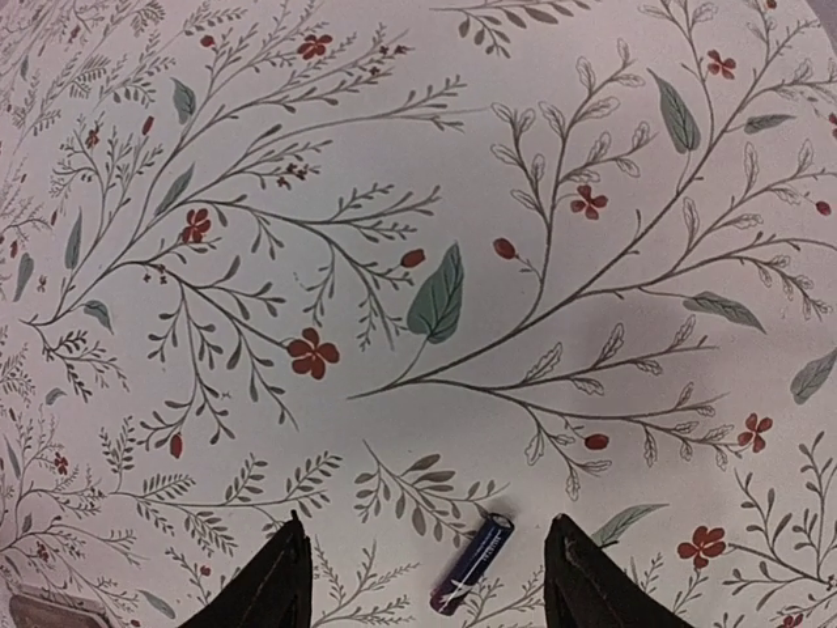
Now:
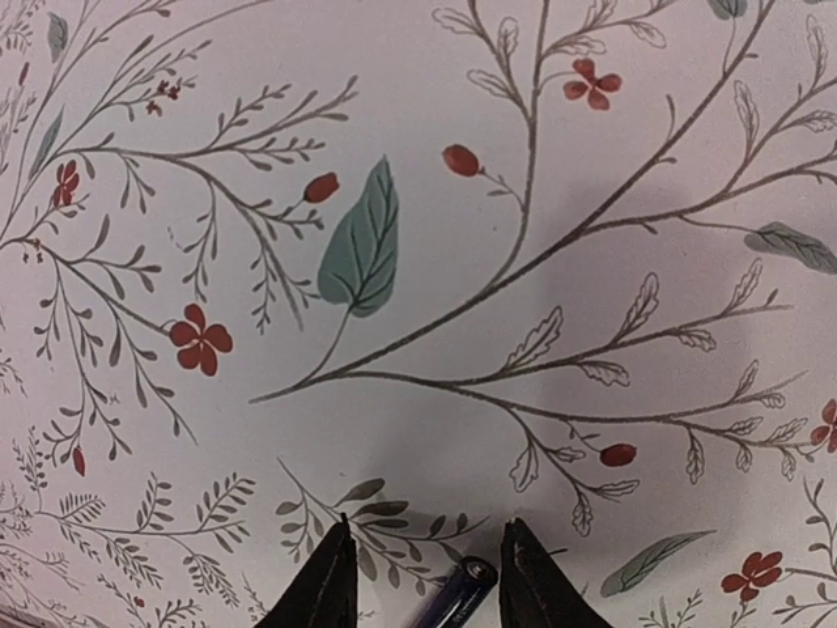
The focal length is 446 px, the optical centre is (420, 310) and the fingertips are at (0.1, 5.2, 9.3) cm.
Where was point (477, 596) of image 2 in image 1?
[499, 539]
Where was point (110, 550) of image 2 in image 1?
[188, 523]
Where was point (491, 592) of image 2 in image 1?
[509, 538]
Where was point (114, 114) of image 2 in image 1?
[246, 180]
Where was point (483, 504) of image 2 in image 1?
[506, 473]
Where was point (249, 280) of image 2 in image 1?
[356, 314]
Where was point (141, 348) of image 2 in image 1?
[260, 357]
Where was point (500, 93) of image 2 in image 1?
[530, 206]
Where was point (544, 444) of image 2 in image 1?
[548, 431]
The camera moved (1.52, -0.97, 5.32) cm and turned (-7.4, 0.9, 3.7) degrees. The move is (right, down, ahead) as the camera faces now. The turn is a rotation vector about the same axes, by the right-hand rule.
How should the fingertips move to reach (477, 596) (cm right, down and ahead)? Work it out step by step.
In image 1: (499, 539)
Lens distortion: too large to triangulate
Depth by eye ~ 9.3 cm
Right of the camera ~ 1.4 cm
Down from the camera ~ 6.9 cm
From the fingertips = (right, down, depth) - fingertips = (1.4, 6.9, 9.3) - (0.1, 5.2, 9.3) = (1.3, 1.7, 0.0) cm
Between the fingers? maybe
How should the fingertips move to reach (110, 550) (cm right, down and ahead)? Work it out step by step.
In image 1: (188, 523)
Lens distortion: too large to triangulate
Depth by eye ~ 12.2 cm
Right of the camera ~ -11.6 cm
Down from the camera ~ 8.9 cm
From the fingertips = (right, down, depth) - fingertips = (-11.6, 8.9, 12.2) - (0.1, 5.2, 9.3) = (-11.7, 3.7, 2.9) cm
Between the fingers? no
